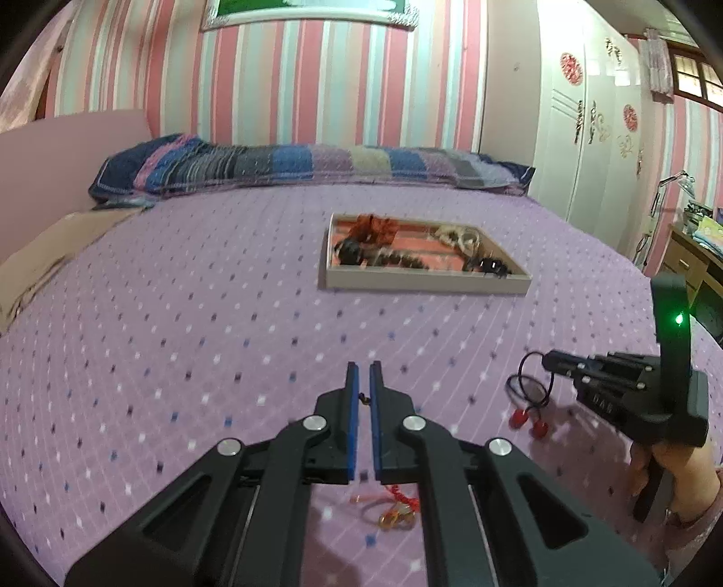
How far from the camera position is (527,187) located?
1235mm

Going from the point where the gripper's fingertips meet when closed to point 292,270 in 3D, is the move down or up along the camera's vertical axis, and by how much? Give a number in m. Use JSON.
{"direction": "up", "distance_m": 0.076}

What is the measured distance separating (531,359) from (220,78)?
6.504 ft

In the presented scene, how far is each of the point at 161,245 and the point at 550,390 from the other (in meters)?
0.73

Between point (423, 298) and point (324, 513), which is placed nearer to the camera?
point (324, 513)

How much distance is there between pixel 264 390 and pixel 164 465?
11.7 centimetres

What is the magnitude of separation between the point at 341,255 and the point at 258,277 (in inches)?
5.15

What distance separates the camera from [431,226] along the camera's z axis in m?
0.59

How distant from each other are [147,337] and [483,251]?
0.57 metres

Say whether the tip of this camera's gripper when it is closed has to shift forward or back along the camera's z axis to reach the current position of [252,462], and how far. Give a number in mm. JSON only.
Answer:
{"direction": "back", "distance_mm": 74}

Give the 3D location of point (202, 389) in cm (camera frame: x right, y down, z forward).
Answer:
(-14.8, 8.6, 21.7)

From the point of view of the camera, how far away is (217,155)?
1040 mm

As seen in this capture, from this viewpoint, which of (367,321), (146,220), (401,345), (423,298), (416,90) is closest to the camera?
(401,345)

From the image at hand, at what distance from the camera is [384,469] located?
0.06 meters

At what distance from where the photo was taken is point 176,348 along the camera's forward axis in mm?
257

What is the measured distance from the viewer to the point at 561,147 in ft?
3.66

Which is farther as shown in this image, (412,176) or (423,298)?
(412,176)

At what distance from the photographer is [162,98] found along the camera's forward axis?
1098 millimetres

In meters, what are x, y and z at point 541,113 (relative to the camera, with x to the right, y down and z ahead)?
(0.955, -0.977, 1.009)

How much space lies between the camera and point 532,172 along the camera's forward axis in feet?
3.89

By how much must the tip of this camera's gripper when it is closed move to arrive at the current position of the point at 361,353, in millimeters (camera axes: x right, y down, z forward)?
(-1, 24, 151)

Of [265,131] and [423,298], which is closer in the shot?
[423,298]

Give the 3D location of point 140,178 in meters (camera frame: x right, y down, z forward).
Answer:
(-1.011, -0.537, 0.881)

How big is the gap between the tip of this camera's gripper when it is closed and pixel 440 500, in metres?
0.09

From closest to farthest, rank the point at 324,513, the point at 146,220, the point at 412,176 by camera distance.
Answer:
the point at 324,513 → the point at 146,220 → the point at 412,176

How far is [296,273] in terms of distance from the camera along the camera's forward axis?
0.42 metres

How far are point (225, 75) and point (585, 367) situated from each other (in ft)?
6.58
